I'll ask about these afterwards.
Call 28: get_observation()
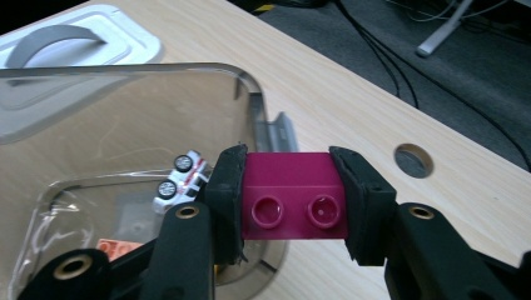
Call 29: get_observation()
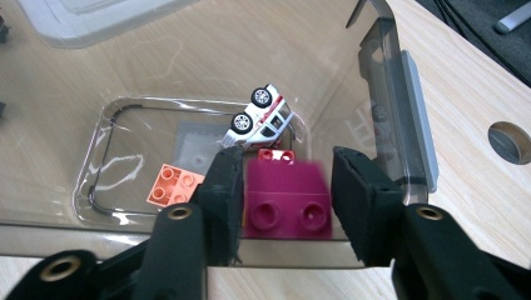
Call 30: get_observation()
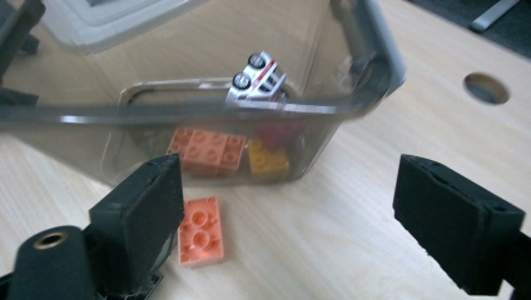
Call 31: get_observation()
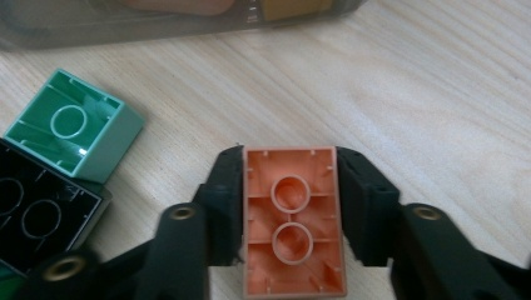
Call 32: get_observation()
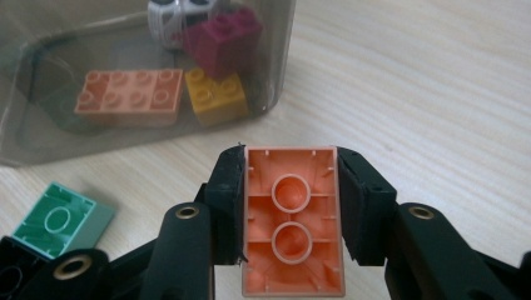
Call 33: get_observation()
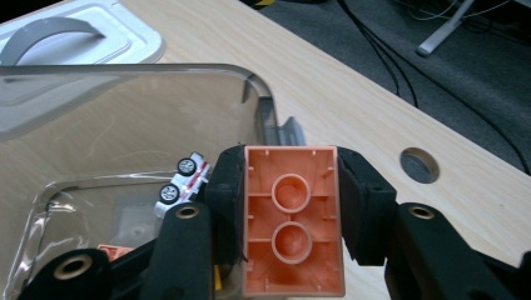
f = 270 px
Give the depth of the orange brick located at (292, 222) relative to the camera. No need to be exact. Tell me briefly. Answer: Roughly 8 centimetres.
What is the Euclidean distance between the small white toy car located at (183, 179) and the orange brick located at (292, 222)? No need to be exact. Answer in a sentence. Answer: I get 17 centimetres.
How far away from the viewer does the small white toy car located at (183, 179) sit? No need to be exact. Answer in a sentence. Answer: That's 24 centimetres.
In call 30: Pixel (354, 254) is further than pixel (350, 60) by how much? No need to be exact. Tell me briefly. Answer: Estimated 5 centimetres.
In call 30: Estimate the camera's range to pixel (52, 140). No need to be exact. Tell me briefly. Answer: Maybe 16 centimetres.
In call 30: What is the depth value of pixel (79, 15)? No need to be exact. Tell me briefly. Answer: Roughly 34 centimetres from the viewpoint.
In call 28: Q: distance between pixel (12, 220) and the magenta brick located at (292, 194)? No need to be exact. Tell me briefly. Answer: Around 31 centimetres.
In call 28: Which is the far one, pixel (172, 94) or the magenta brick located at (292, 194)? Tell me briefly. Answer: Looks like pixel (172, 94).
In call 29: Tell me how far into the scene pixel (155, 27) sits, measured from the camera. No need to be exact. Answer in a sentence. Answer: Its depth is about 30 centimetres.
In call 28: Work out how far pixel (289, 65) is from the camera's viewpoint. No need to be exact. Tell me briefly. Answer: 40 centimetres or so.
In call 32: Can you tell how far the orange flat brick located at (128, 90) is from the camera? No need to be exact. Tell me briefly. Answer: Approximately 17 centimetres.
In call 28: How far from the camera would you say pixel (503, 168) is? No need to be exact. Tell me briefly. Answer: 34 centimetres or so.
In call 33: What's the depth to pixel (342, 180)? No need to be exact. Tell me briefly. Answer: Approximately 8 centimetres.
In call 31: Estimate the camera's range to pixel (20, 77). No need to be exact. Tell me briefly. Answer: Somewhere near 13 centimetres.
